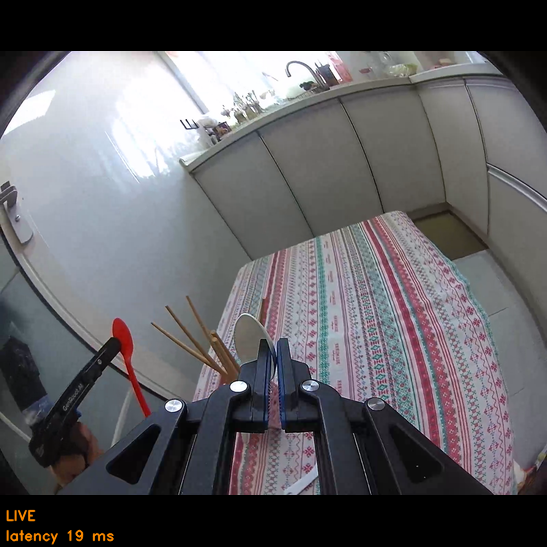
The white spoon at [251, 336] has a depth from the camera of 130 mm.
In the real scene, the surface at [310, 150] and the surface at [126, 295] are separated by 926 mm, point to point.
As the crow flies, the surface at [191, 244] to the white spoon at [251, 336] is 811 mm.
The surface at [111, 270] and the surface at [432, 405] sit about 792 mm from each other.
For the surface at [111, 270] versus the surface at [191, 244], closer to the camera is the surface at [111, 270].
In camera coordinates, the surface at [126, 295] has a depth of 519 mm.
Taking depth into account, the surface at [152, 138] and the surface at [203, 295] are 813 mm apart.
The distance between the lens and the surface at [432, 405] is 203 mm.
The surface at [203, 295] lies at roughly 836 mm from the camera.
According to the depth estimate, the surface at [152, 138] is 681 mm from the camera.
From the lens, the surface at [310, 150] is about 790 mm away.
